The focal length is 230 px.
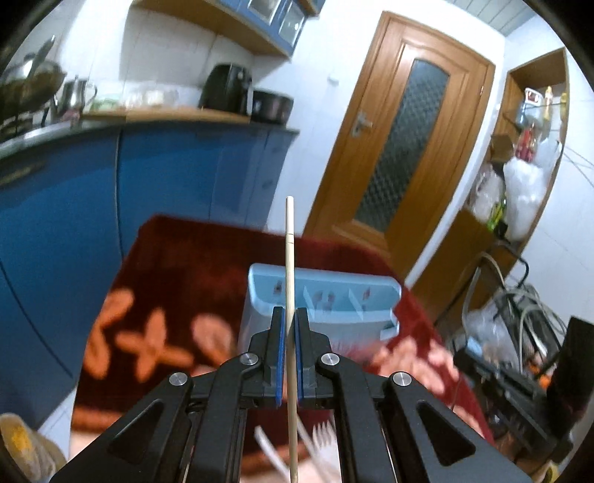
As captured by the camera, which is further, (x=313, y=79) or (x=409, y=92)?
(x=313, y=79)

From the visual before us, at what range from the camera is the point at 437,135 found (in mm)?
1111

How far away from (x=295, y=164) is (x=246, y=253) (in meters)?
1.279

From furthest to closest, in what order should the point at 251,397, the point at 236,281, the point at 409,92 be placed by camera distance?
the point at 409,92 → the point at 236,281 → the point at 251,397

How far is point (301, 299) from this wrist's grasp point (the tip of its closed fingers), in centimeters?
13.1

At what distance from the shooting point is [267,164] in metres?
1.298

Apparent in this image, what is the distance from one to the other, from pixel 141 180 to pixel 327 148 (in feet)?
3.974

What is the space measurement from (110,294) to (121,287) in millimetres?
22

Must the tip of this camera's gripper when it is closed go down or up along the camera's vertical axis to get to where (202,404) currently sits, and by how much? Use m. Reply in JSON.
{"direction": "down", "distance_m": 0.017}

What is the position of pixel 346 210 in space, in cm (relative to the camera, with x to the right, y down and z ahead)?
(38.5, -30.3, 155.9)

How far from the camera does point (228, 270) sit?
0.369 metres

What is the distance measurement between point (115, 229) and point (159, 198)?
186mm

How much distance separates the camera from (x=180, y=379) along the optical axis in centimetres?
6.4

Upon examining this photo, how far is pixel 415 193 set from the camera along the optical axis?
1.331 meters

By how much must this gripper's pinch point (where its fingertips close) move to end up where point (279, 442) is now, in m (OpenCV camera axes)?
(-0.012, 0.155, 0.043)

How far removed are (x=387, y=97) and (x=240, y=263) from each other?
1.435 meters

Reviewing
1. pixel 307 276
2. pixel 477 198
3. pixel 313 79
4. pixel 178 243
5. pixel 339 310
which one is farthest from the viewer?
pixel 313 79

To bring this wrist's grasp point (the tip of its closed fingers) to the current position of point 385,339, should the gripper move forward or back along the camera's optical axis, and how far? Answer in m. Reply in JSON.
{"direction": "forward", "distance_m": 0.124}

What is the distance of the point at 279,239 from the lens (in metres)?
0.503

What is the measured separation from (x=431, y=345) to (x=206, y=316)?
1.339 feet

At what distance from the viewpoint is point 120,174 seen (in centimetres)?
44.7

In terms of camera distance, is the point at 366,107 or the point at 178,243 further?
the point at 366,107

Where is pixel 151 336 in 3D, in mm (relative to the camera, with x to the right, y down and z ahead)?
(-174, 102, 233)

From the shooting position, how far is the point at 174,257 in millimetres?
350

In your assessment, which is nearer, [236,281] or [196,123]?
[236,281]

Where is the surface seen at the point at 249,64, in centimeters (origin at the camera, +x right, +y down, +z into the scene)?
(-30.9, -138.8, 123.3)

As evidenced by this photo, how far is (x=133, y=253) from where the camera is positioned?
321 millimetres
